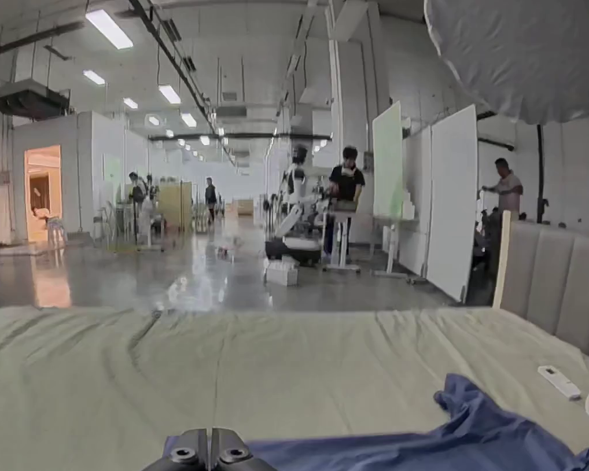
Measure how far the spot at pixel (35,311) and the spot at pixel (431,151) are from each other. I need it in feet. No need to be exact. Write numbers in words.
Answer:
Thirteen feet.
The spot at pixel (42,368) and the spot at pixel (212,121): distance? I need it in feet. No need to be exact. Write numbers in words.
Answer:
Twenty-five feet.
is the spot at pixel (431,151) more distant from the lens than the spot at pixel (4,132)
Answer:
No.
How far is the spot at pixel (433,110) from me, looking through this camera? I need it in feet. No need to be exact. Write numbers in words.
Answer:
Twenty-three feet.
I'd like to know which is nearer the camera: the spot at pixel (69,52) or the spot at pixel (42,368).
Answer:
The spot at pixel (42,368).
